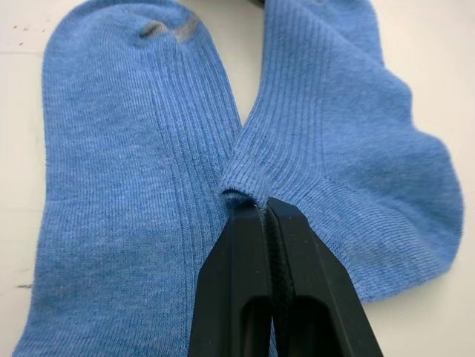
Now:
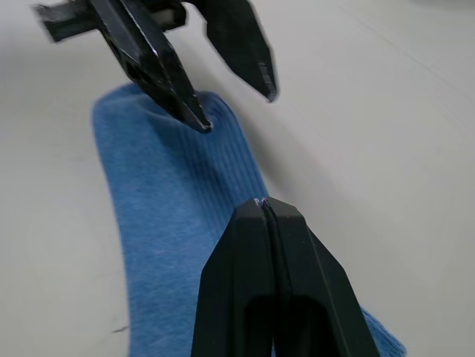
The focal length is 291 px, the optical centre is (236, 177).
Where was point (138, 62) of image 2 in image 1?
moved
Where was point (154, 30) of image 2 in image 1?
moved
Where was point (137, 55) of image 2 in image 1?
moved
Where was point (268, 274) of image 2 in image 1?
on the gripper
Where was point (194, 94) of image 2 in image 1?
out of view
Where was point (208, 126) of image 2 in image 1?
moved
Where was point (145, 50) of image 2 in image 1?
moved
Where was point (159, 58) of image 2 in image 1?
moved
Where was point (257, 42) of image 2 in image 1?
out of view
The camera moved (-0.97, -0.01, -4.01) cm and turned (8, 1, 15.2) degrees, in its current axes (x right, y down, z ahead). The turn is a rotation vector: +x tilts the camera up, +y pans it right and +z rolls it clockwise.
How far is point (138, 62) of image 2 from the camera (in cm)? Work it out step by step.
In image 1: it moved, so can't triangulate
Depth by eye ≈ 11.2 cm
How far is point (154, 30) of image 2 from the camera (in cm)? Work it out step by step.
In image 1: it moved, so can't triangulate
Depth by eye ≈ 10.8 cm
